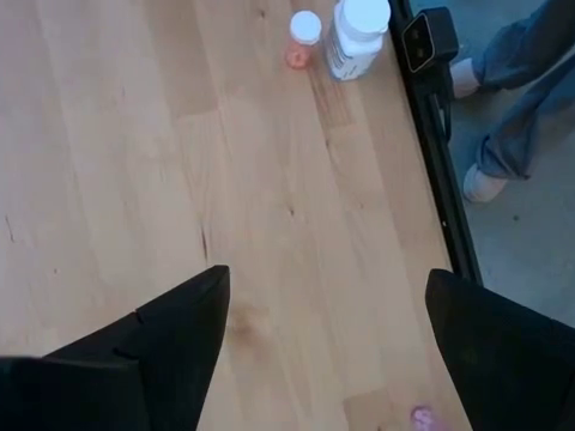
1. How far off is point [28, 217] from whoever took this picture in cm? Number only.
35.8
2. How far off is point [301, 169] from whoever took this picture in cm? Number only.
38.9
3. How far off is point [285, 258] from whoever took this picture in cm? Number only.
38.0
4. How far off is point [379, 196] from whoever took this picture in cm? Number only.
39.6
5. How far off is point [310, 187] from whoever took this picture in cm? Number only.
38.8
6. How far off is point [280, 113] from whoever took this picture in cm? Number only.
39.2
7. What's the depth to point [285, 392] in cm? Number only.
36.9
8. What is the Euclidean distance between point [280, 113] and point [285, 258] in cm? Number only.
14.5
